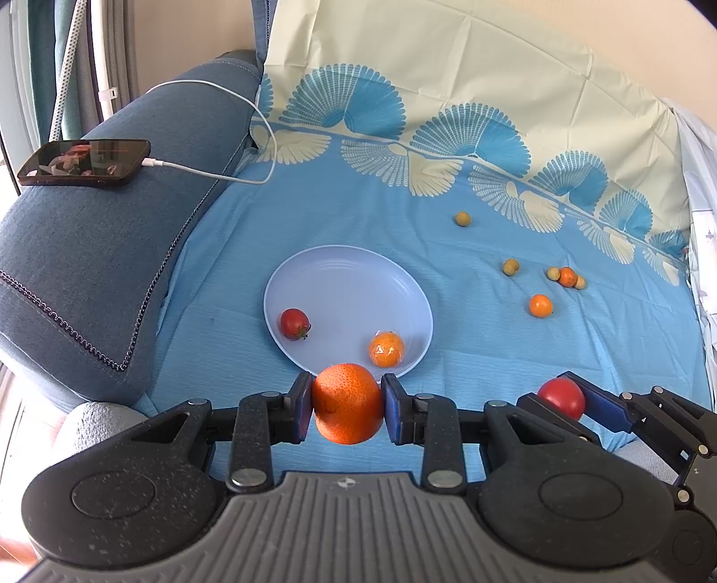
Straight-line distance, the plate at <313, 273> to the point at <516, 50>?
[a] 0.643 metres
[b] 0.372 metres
a

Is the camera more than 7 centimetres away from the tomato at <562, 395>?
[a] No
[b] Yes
b

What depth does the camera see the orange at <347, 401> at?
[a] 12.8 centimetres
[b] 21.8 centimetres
a

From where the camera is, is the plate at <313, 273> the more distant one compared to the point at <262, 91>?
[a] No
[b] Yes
a

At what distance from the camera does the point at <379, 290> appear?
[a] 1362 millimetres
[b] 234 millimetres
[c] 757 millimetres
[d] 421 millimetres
d

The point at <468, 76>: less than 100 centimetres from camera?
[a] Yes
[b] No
a

